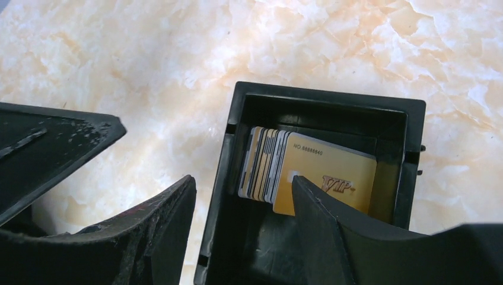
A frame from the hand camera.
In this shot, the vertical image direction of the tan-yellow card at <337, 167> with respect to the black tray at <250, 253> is up.
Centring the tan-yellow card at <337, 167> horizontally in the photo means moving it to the left.
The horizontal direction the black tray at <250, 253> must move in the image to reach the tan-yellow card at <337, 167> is right.
